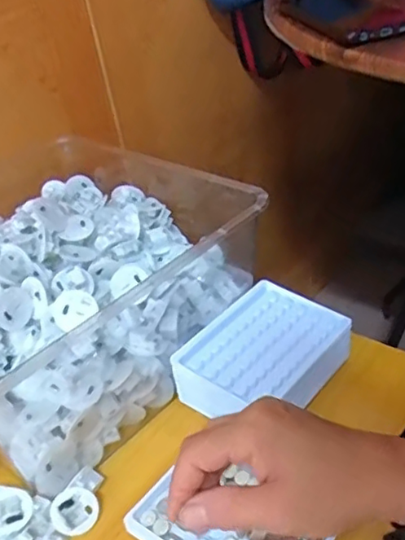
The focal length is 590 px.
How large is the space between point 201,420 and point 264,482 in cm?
19.7

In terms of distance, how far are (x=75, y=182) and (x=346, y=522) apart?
47.7cm

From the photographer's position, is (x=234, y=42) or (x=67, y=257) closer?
(x=67, y=257)

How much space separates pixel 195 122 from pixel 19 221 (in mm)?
425

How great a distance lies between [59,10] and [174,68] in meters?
0.192

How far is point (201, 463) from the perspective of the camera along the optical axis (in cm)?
31.5

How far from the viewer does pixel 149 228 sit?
22.16 inches

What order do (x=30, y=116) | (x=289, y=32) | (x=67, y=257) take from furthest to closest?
(x=30, y=116) → (x=289, y=32) → (x=67, y=257)

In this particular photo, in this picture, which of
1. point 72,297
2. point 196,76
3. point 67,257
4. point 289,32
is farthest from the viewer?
point 196,76

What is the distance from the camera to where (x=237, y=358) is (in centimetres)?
48.2

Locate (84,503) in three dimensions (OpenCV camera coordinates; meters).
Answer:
(-0.086, 0.171, 0.428)

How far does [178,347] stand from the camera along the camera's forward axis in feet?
1.649

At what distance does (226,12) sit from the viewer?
84.2 cm

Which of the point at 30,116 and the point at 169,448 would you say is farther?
the point at 30,116

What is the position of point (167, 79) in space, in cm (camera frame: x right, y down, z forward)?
(-4.6, -25.7, 83.7)

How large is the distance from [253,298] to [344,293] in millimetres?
844

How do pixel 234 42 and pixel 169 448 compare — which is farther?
pixel 234 42

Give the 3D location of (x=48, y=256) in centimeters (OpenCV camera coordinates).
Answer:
(-12.8, -1.0, 51.3)

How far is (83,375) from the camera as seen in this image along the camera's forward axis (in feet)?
1.482

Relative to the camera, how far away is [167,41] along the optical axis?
2.626ft

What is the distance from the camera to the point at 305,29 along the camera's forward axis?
603 mm

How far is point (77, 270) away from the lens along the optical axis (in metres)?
0.487

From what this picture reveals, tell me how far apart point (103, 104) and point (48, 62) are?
9.6 cm
